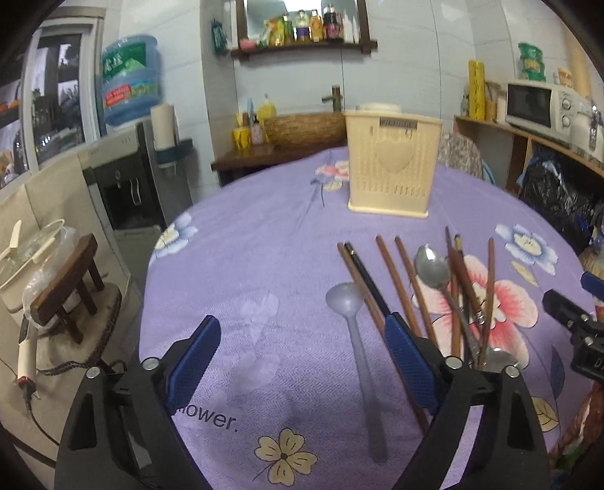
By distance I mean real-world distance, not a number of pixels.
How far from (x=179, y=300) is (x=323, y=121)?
0.800 metres

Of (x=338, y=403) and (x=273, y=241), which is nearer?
(x=338, y=403)

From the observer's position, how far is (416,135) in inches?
10.17

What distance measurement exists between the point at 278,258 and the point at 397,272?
0.437 feet

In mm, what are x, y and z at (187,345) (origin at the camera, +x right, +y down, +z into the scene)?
(-46, 37, 78)

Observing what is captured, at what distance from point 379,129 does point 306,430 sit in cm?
33.4

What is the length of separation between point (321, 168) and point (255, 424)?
0.548m

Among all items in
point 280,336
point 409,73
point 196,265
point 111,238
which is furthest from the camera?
point 409,73

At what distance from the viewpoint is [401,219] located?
0.327 m

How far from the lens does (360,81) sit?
971 mm

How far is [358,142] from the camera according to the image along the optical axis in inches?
11.40

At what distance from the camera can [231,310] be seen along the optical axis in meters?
0.205

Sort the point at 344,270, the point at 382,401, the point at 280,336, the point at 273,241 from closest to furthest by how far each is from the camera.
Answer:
the point at 382,401 → the point at 280,336 → the point at 344,270 → the point at 273,241

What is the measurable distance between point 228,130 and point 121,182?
1.863 ft

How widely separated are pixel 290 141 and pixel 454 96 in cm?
108.2

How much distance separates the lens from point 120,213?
0.755 meters

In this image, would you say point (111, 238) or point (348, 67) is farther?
point (348, 67)

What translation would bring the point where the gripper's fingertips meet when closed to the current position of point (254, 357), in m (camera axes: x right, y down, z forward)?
(-0.037, 0.047, 0.033)

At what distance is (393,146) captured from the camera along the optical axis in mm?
277

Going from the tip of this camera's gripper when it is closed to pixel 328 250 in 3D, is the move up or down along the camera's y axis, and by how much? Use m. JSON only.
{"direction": "up", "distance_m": 0.037}

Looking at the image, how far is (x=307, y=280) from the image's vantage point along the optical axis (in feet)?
0.766

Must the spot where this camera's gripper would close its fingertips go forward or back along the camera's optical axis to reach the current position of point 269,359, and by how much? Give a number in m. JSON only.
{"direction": "forward", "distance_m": 0.031}

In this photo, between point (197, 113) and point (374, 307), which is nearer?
point (374, 307)

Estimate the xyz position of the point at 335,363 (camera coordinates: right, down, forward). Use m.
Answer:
(0.024, 0.082, 0.157)

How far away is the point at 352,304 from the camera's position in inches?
7.98

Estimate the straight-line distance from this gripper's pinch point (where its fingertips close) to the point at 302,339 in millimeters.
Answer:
58

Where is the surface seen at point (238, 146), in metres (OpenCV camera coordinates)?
(-0.324, -0.537, 1.053)
